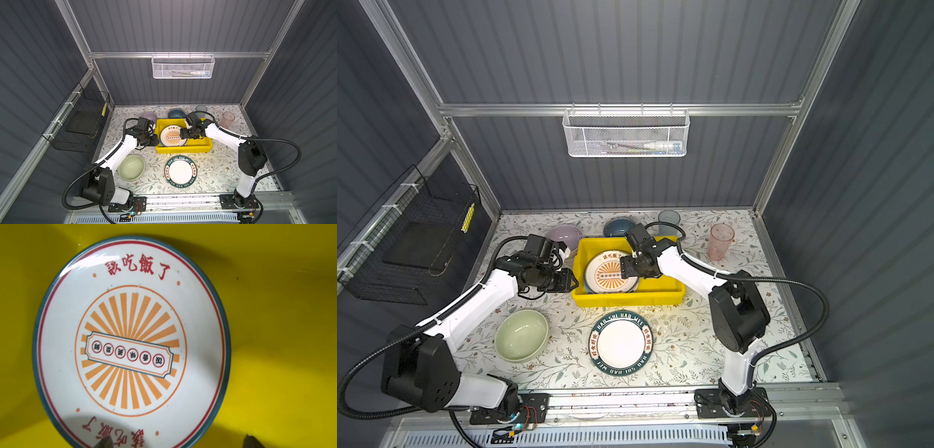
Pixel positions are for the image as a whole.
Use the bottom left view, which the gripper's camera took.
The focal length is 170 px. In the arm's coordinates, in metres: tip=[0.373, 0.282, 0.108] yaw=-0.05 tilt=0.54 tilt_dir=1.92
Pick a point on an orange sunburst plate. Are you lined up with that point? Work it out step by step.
Orange sunburst plate: pixel (129, 352)
Where the gripper would land: (193, 413)
Error right in the image ≈ -0.066 m
Error up in the image ≈ 0.049 m
Image right, in the arm's axes = (cos(yaw), sin(yaw)) = (cos(-0.05), sin(-0.05)) = (0.999, -0.050)
Image up, in the arm's axes = (-sin(yaw), cos(yaw)) = (0.050, 0.999)
Move = error right · image right + error up · image up = -0.066 · (0.999, -0.050) + 0.049 · (0.050, 0.999) = (-0.063, 0.052) m
Target = tip + move = (0.373, 0.282) + (-0.063, 0.052) = (0.310, 0.334) m
Length of the move = √((-0.063)² + 0.052²) = 0.082 m
Lined up (within 0.02 m)? 0.082 ≥ 0.02, so no
